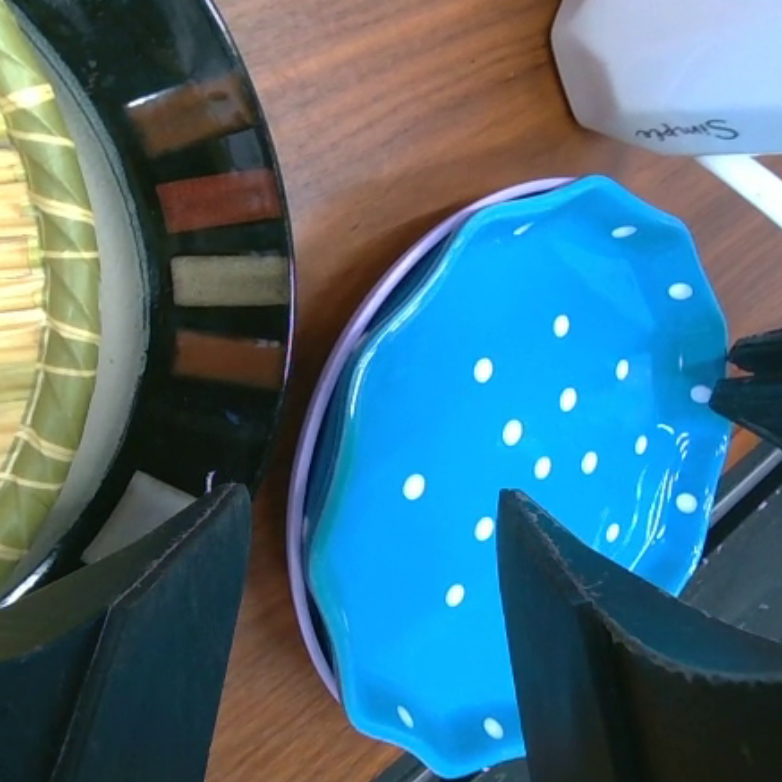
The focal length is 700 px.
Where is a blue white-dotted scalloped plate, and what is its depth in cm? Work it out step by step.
Position in the image: (544, 362)
Edge pixels: (364, 730), (668, 218)
Size in the image = sqrt((668 - 364)**2 + (730 - 218)**2) = 595 px
True size ~ 18.5 cm
Depth = focal length * true size / size in the image = 700 * 18.5 / 595 = 21.8 cm
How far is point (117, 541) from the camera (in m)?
0.164
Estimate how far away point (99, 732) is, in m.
0.075
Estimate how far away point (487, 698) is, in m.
0.242
